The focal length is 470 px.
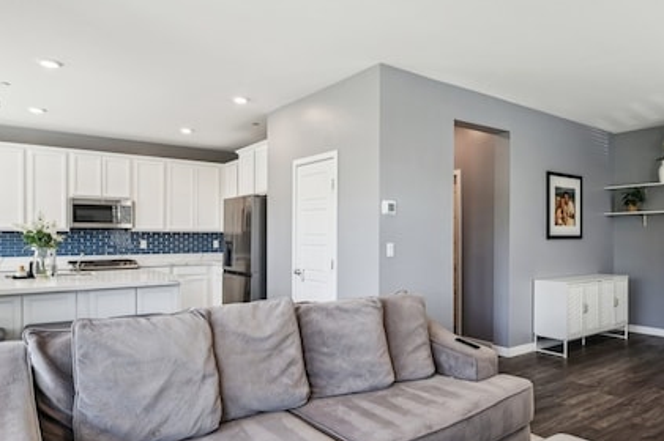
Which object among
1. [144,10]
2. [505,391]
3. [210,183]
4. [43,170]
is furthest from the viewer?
[210,183]

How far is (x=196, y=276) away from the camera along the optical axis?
6924 mm

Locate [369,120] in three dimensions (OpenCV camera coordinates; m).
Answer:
(0.32, -0.81, 3.88)

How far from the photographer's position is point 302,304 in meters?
2.49

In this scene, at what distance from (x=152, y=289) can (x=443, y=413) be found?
2.88 m

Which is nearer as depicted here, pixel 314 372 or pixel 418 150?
pixel 314 372

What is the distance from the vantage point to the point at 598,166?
19.0ft

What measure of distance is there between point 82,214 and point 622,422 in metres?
6.36

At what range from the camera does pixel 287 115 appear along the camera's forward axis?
5.05 m

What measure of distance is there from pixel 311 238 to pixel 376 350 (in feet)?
7.29

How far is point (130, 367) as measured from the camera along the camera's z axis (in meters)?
1.85

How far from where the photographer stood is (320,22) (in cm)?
314

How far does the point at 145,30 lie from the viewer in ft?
11.2

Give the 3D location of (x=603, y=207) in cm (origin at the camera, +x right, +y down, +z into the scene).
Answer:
(356, -17, 587)

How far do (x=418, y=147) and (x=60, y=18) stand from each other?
2666mm

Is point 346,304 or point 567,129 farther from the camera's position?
point 567,129

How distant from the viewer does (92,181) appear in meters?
6.54

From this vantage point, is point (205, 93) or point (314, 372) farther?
point (205, 93)

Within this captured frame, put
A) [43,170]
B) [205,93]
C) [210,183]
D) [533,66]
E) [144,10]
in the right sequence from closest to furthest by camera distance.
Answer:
[144,10] < [533,66] < [205,93] < [43,170] < [210,183]

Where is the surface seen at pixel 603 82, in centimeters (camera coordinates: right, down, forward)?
(247, -125, 411)

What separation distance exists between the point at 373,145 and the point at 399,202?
511 mm

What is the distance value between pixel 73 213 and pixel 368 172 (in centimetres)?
437

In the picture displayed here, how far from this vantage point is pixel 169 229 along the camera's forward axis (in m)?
7.10
